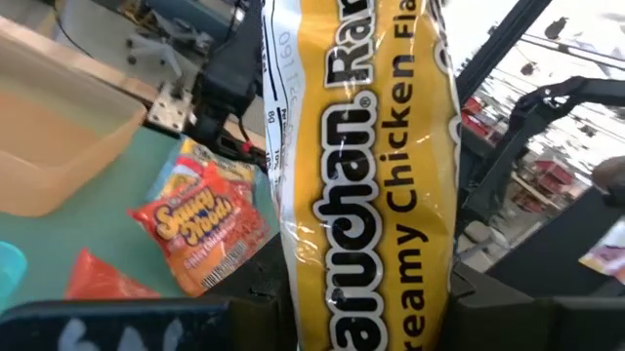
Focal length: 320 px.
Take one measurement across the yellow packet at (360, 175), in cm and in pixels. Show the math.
Real size: about 3.8 cm
Opposite edges: (270, 175), (456, 175)
Apparent size = 456 - 270 = 186 px
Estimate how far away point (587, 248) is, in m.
1.795
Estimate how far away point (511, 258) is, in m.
2.146
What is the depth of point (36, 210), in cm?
27.7
